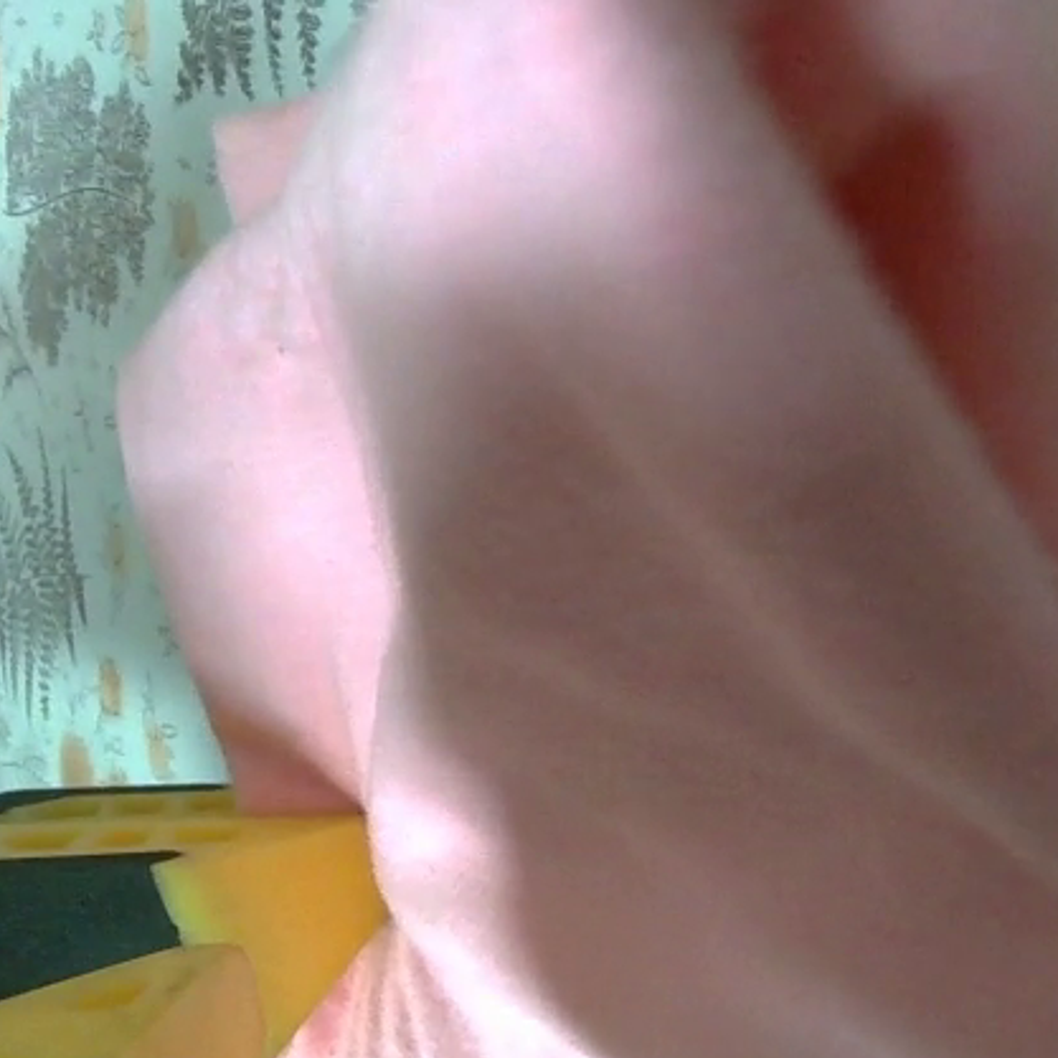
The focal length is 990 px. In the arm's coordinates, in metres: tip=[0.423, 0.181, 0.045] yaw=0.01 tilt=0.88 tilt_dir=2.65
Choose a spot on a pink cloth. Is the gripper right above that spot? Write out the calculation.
Pink cloth: pixel (737, 463)
Spot straight below the gripper: (665, 975)
Error right in the image ~ 0.005 m
Error up in the image ~ 0.049 m
Image right, in the arm's axes = (cos(yaw), sin(yaw)) = (cos(0.01), sin(0.01)) = (1.000, 0.010)
Image up, in the arm's axes = (-sin(yaw), cos(yaw)) = (-0.010, 1.000)
Move = error right * image right + error up * image up = 0.005 * (1.000, 0.010) + 0.049 * (-0.010, 1.000) = (0.005, 0.049) m
Target = tip + move = (0.423, 0.181) + (0.005, 0.049) = (0.428, 0.230) m
Distance to move = sqrt(0.005**2 + 0.049**2) = 0.049 m
Lined up (within 0.02 m)? 0.049 >= 0.02, so no
